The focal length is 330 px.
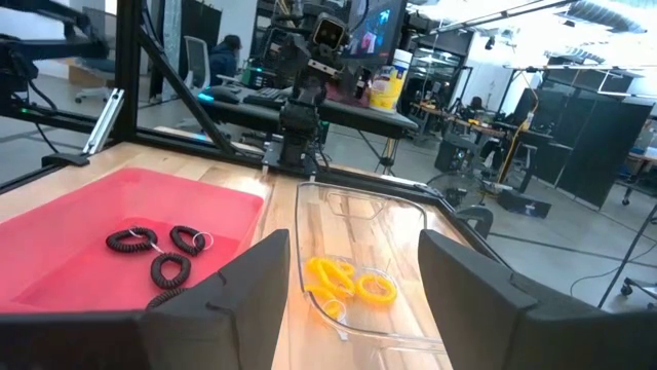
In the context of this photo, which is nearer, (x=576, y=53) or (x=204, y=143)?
(x=204, y=143)

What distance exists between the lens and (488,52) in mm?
4902

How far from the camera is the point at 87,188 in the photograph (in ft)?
1.155

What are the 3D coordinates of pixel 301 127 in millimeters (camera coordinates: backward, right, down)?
(-724, -59, -127)

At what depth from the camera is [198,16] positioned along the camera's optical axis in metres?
4.018

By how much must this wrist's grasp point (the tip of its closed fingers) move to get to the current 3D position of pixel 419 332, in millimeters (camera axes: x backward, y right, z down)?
(-263, 91, 145)

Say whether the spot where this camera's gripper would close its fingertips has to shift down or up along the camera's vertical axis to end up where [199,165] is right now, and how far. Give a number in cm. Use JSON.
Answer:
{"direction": "up", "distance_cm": 6.1}

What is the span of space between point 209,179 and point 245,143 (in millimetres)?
262

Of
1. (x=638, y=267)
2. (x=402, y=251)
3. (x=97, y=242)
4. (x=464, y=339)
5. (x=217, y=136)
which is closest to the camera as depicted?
(x=464, y=339)

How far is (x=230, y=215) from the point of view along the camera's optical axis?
464 mm

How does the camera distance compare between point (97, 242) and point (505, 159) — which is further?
point (505, 159)

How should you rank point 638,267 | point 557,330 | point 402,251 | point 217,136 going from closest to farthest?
point 557,330
point 402,251
point 217,136
point 638,267

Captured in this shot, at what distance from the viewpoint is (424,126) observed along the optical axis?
16.466ft

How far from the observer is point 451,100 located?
497.2 cm

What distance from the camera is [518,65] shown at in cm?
478.0

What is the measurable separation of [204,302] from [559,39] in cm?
585.3

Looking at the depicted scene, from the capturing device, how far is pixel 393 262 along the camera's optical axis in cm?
50.5

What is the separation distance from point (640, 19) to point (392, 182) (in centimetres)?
511.6

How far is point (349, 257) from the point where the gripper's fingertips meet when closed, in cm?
38.8

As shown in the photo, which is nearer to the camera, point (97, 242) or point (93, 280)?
point (93, 280)

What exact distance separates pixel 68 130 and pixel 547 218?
15.315 ft

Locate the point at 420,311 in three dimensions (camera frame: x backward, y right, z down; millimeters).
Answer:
(-406, 113, 153)

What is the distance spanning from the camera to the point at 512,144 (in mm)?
4247

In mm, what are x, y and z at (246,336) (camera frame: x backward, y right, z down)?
(-64, -16, 29)

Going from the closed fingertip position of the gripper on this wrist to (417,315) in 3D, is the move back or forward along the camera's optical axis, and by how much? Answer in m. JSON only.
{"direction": "forward", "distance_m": 0.291}

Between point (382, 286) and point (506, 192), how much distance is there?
4.182m

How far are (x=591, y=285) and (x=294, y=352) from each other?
128.53 inches
